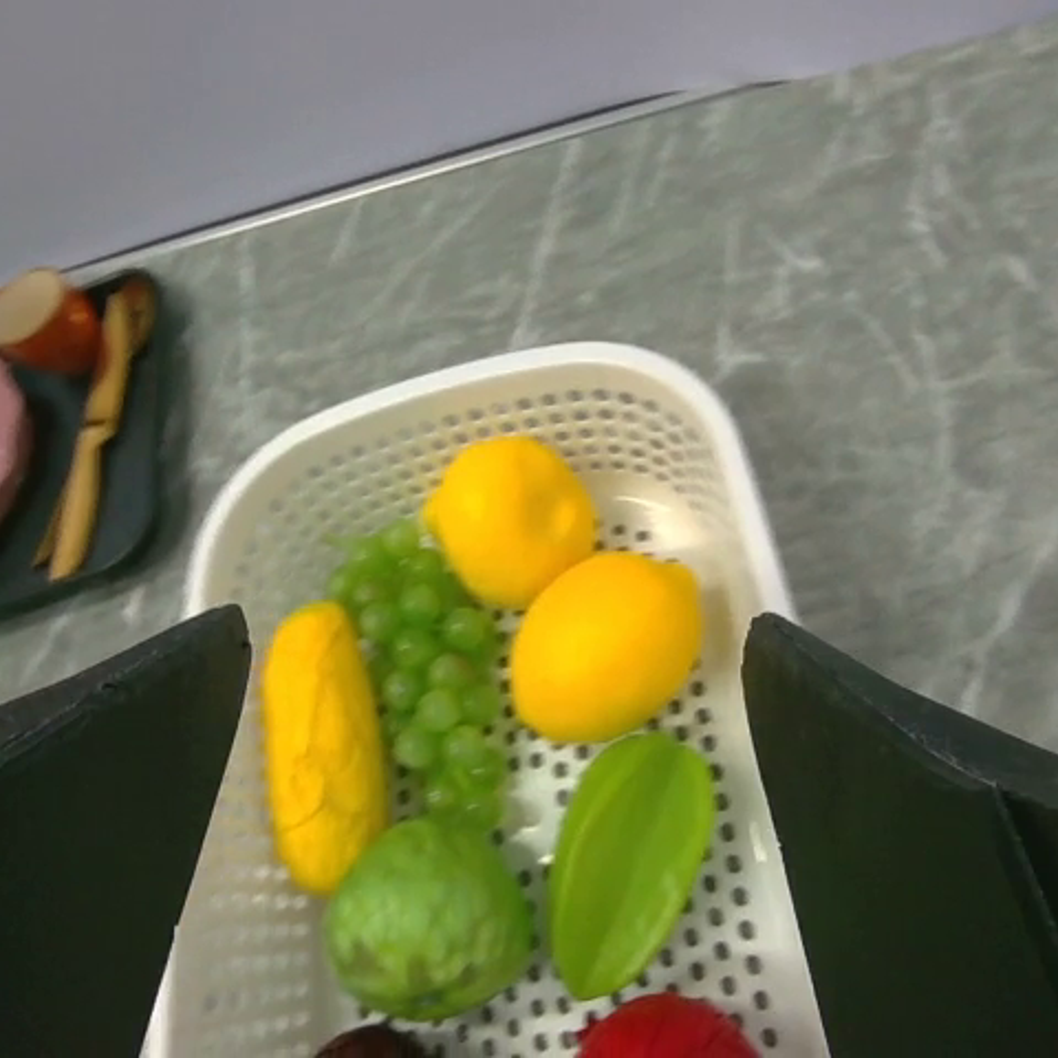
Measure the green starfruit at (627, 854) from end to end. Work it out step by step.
Physical span ~ 9.7 cm
Edges: (572, 995), (674, 739)
Apparent span = sqrt((674 - 572)**2 + (995 - 739)**2) = 276 px
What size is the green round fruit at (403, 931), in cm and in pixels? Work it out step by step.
Physical span ~ 6.9 cm
Edges: (334, 967), (513, 877)
Apparent span = sqrt((513 - 334)**2 + (967 - 877)**2) = 200 px
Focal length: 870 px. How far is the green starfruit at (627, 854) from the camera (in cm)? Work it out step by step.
Depth = focal length * physical span / apparent span = 870 * 9.7 / 276 = 30.6 cm
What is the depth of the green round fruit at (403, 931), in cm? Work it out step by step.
Depth = focal length * physical span / apparent span = 870 * 6.9 / 200 = 30.0 cm
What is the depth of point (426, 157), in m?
0.589
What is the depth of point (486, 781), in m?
0.365
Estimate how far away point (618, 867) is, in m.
0.306
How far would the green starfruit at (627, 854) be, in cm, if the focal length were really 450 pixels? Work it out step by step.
Depth = focal length * physical span / apparent span = 450 * 9.7 / 276 = 15.8 cm
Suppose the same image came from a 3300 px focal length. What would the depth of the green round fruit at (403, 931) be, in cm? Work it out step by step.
Depth = focal length * physical span / apparent span = 3300 * 6.9 / 200 = 113.8 cm
